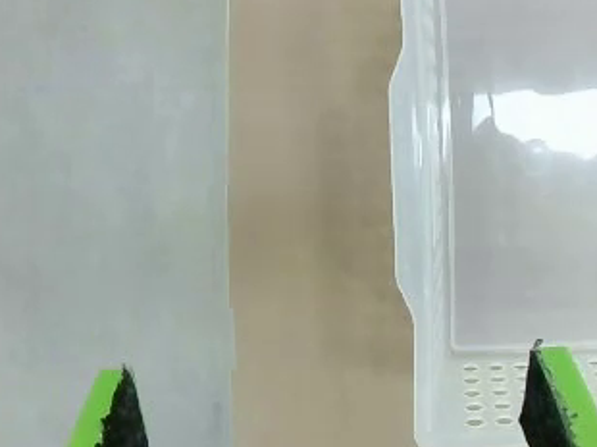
Question: Who's farther from the camera here, the basket at <407, 176> or the surface at <478, 6>?
Answer: When the basket at <407, 176> and the surface at <478, 6> are compared by camera distance, the farther is the surface at <478, 6>.

Question: How far into the scene is the surface at <339, 158>, counting from the camera? Give it in inches.
Answer: The surface at <339, 158> sits 12.5 inches from the camera.

Question: How far does the camera sit from the surface at <416, 216>? Give it in inches.
Answer: The photo places the surface at <416, 216> at a depth of 9.7 inches.

Question: As seen in the photo, which lies farther from the camera: the surface at <25, 301> or the surface at <505, 234>?
Answer: Of the surface at <25, 301> and the surface at <505, 234>, the one sitting further away is the surface at <25, 301>.

Question: What's the range from the camera to the surface at <330, 27>? Give it in inches.
Answer: The distance between the lens and the surface at <330, 27> is 12.1 inches.

Question: What distance separates the surface at <474, 282> from the camera? Give it in inches.
Answer: The scene depth at the surface at <474, 282> is 12.5 inches.

Question: Roughly how far is the basket at <407, 176> from the surface at <416, 216> in the actual scene? Give it in inches.
Answer: The direct distance between the basket at <407, 176> and the surface at <416, 216> works out to 0.6 inches.

Question: Tell me the distance between the surface at <505, 234> and the surface at <474, 282>. Give it in inches.
Answer: A string stretched from the surface at <505, 234> to the surface at <474, 282> would measure 1.1 inches.

